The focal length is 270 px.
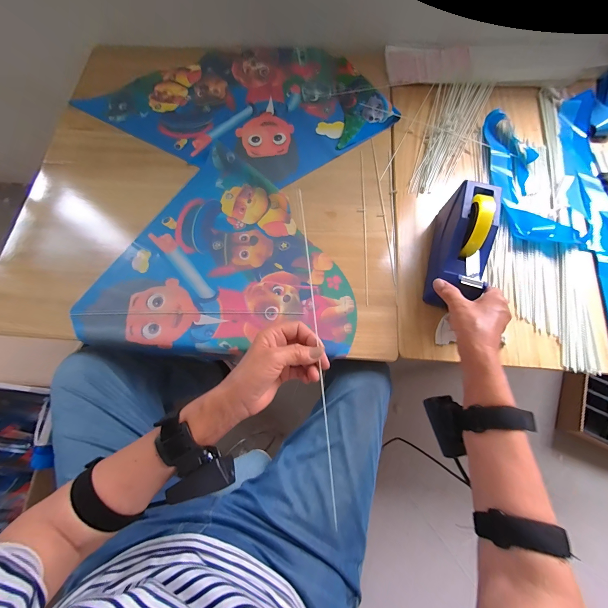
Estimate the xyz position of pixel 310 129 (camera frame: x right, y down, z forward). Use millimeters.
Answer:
(15, -397, 624)

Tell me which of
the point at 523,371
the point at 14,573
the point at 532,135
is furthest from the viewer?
the point at 523,371

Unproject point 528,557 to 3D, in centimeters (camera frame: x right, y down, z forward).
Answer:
(18.5, 20.9, 22.6)

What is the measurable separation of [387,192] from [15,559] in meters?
0.690

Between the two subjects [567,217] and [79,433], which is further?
[567,217]

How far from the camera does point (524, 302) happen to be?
495 millimetres

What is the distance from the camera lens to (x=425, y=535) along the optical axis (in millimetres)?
756

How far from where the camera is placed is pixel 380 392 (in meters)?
0.473

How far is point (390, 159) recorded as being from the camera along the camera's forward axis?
1.964ft

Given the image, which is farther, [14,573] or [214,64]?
[214,64]

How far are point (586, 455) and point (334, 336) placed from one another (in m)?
0.974

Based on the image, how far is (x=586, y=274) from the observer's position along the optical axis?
1.646 feet

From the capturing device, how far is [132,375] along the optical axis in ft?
1.782

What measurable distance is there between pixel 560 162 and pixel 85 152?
1018 mm

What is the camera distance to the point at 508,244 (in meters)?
0.525

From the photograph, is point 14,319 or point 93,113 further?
point 93,113

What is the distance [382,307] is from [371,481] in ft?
0.933

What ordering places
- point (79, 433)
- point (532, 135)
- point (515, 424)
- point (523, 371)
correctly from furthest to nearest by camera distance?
point (523, 371)
point (532, 135)
point (79, 433)
point (515, 424)

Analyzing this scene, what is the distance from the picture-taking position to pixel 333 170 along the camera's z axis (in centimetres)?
59.3

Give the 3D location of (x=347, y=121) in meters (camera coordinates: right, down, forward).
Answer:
(0.100, -0.419, 0.628)

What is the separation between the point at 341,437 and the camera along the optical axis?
435mm

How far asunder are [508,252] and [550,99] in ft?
1.375

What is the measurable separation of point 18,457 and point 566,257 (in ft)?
4.213
